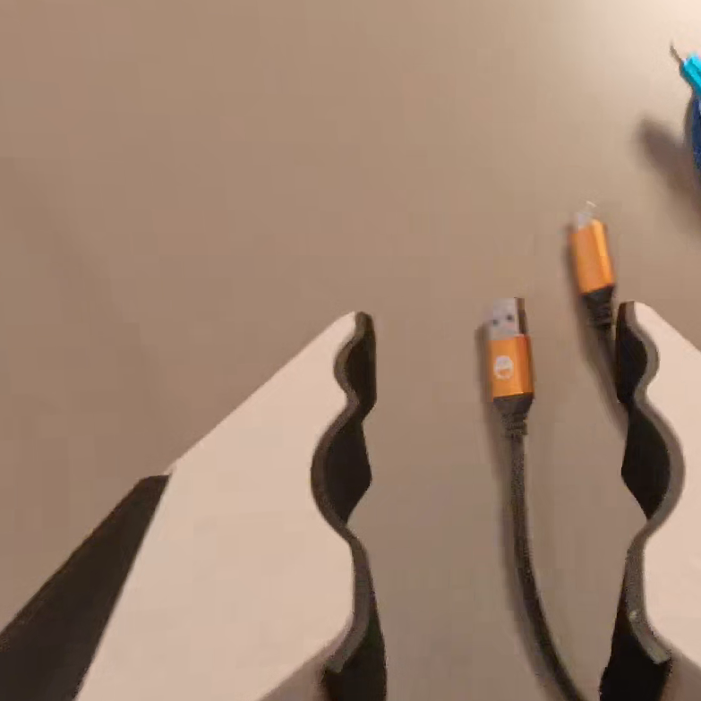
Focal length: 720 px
the spot at (285, 525) or the spot at (420, 245) in front: the spot at (285, 525)
the spot at (57, 605) or the spot at (355, 294) in front: the spot at (57, 605)
measured depth of the spot at (75, 479): 0.238 m
